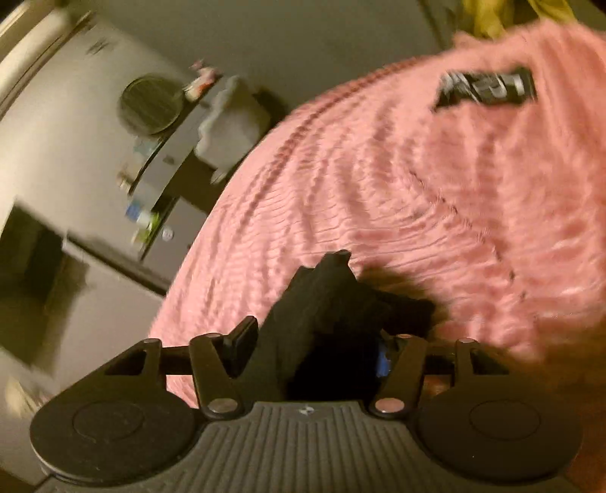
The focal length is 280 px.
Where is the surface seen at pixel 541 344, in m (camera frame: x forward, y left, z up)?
(0.096, -0.113, -0.043)

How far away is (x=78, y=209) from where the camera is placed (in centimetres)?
133.6

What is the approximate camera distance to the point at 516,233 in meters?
0.14

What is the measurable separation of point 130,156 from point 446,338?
6.307 feet

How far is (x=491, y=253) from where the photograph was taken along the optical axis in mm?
142

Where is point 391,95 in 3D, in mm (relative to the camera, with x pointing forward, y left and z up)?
(328, -116, 217)

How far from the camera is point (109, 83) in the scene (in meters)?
1.31

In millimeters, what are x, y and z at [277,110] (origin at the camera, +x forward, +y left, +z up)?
(1499, 169, 852)

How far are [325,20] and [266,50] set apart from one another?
414mm

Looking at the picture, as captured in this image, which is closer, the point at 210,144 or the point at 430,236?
the point at 430,236

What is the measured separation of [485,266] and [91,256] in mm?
1737

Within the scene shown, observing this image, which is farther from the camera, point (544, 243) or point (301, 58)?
point (301, 58)

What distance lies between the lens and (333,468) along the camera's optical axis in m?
0.04

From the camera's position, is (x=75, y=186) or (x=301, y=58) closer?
(x=301, y=58)

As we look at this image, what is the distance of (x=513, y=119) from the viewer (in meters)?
0.17

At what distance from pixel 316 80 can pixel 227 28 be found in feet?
1.83

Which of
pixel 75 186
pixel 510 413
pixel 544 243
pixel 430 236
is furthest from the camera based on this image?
pixel 75 186

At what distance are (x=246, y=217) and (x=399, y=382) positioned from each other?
385 millimetres

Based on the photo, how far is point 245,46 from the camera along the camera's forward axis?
1148mm

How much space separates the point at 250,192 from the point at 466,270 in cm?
37.7

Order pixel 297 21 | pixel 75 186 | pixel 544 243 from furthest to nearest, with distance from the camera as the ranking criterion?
pixel 75 186
pixel 297 21
pixel 544 243

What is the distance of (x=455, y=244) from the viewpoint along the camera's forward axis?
0.540ft

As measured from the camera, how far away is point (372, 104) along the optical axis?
34.5 centimetres
